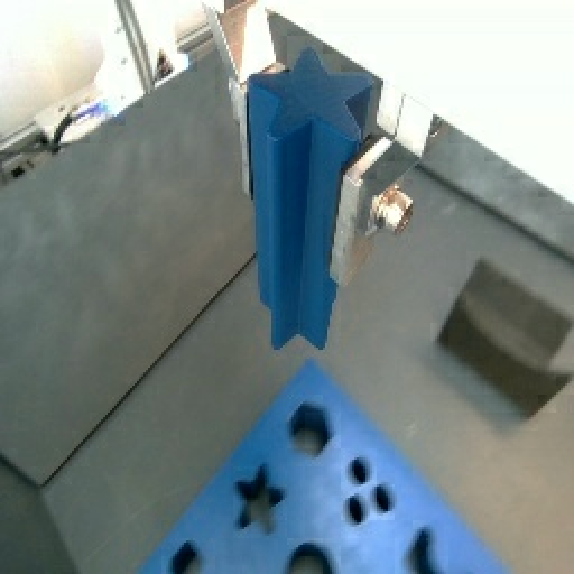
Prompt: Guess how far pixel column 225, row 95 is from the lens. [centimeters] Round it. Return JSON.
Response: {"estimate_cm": 49}

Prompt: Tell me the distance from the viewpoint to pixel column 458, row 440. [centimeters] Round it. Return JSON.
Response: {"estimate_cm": 39}

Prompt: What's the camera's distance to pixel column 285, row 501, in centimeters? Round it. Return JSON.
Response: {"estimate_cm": 32}

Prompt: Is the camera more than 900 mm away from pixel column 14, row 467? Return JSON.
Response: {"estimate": false}

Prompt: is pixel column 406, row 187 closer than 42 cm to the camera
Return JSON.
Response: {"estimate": false}

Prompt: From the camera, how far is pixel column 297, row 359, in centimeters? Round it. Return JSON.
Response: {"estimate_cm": 44}

